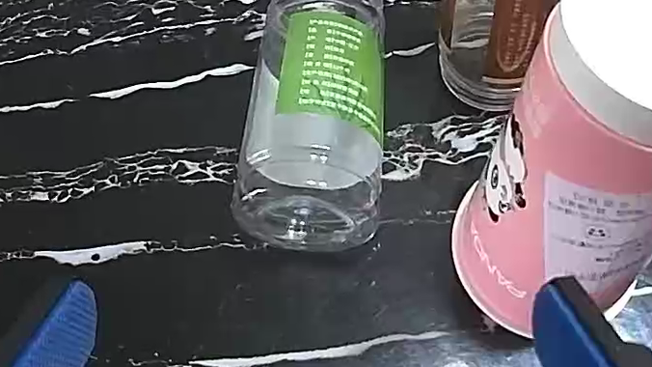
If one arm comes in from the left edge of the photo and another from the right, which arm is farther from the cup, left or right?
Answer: left
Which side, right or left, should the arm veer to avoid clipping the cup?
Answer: left
